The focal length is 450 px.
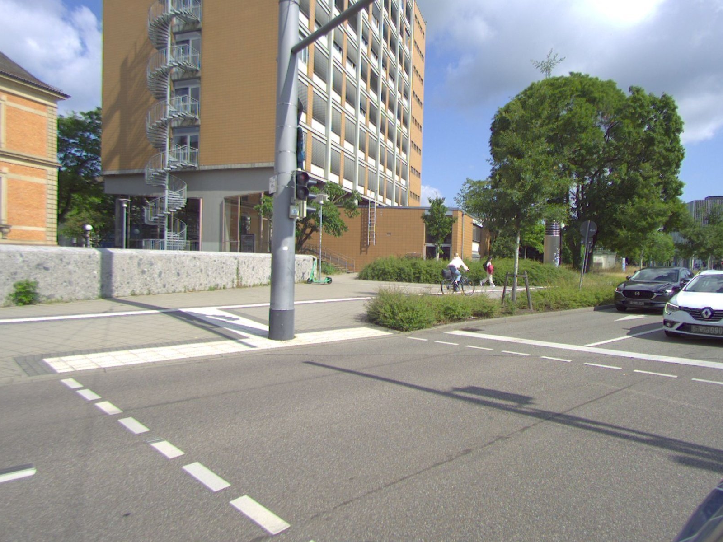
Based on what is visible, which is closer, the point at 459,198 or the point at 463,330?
the point at 463,330

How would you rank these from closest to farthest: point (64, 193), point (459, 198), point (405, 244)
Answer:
point (459, 198)
point (405, 244)
point (64, 193)

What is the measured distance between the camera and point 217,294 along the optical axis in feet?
48.6

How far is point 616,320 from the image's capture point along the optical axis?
12129mm

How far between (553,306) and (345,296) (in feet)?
22.2

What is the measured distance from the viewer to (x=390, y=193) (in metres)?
57.8

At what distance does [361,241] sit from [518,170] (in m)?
22.3

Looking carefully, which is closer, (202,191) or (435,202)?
(435,202)

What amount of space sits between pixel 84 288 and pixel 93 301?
2.09ft

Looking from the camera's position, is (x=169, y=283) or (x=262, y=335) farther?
(x=169, y=283)

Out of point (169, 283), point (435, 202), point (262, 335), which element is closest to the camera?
point (262, 335)

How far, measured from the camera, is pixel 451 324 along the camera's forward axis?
10607 mm

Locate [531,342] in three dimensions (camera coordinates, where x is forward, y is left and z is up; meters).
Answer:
(8.62, -3.29, -1.33)

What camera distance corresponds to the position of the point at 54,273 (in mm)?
11901

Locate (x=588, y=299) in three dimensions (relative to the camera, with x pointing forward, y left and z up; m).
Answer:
(15.84, -8.07, -0.97)

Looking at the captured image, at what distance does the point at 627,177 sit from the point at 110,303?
43594mm

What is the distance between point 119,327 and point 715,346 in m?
11.4

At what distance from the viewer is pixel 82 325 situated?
9.04 meters

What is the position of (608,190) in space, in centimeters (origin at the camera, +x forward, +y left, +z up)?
(4603, -2566, 804)

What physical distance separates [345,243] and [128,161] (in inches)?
759

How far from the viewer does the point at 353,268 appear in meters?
35.1

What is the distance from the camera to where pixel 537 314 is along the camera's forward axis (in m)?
12.9

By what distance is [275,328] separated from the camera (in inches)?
338
